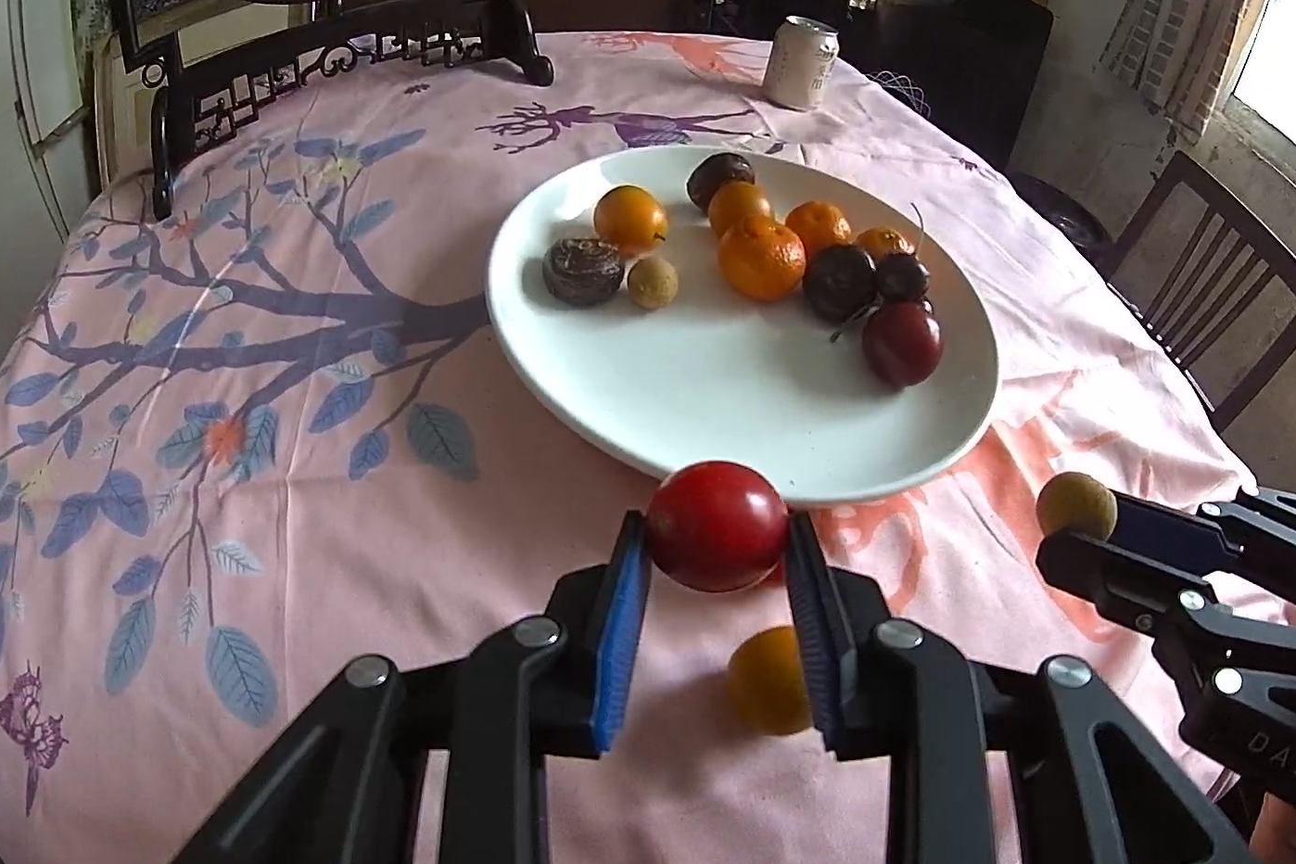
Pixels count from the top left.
### Assuming they are the same real size, which would fill more of this camera's frame, the tomato at x=717, y=522 or the orange at x=763, y=259?
the tomato

### Which is safer from a crop that removes the bottom part of the photo, the tomato at x=717, y=522 or the orange at x=763, y=259?
the orange

